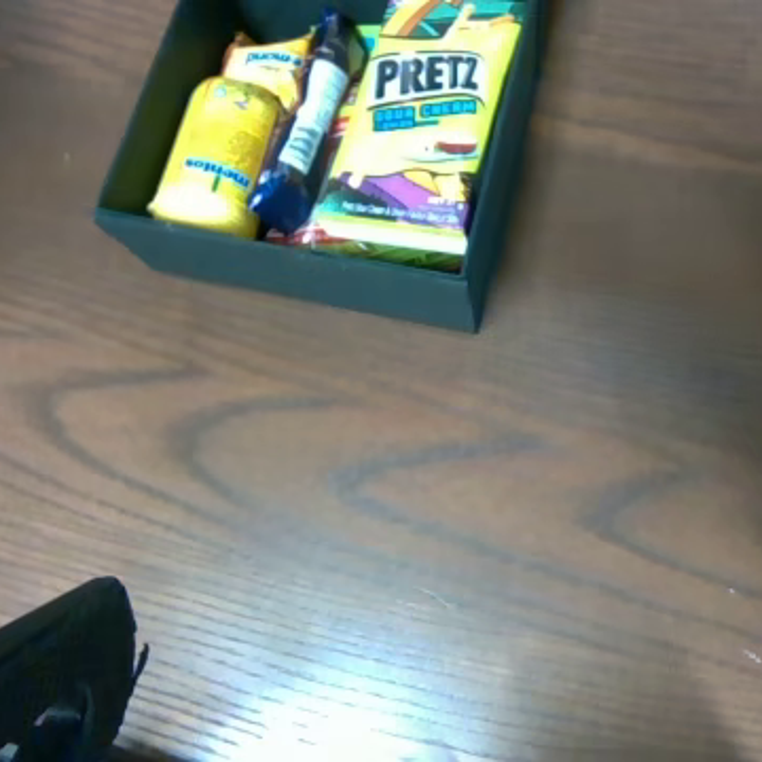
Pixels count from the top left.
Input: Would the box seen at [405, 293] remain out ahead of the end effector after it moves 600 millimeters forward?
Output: No
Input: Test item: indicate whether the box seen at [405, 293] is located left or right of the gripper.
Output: Left
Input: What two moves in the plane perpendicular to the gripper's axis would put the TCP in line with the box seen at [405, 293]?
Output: Left 29 millimeters; down 36 millimeters
